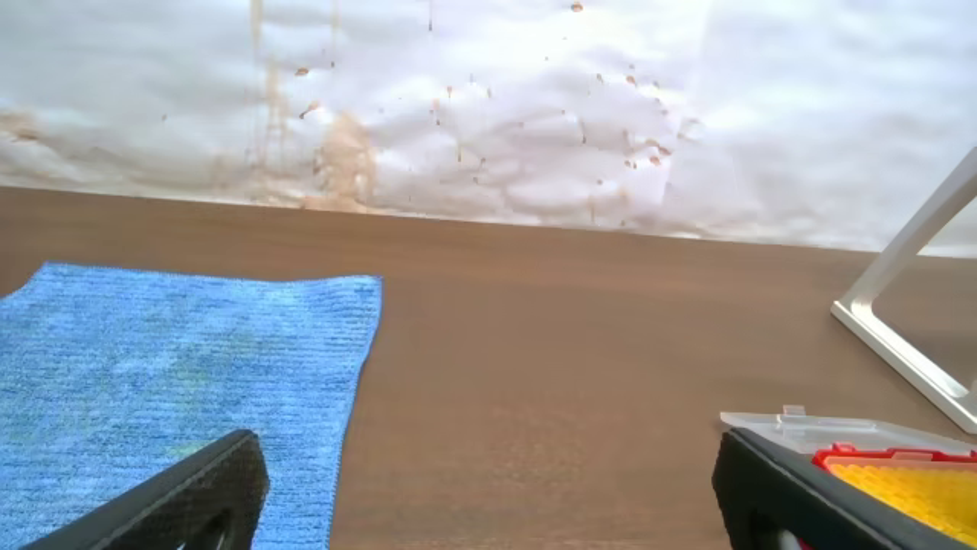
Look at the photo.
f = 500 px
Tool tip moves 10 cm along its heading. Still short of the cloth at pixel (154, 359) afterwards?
Yes
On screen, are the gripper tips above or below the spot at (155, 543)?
Above
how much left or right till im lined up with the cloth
Left 24.1 cm
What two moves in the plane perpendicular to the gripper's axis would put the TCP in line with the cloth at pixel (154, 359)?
Left 24.1 cm, down 13.3 cm
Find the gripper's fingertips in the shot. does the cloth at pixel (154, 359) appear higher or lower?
Higher
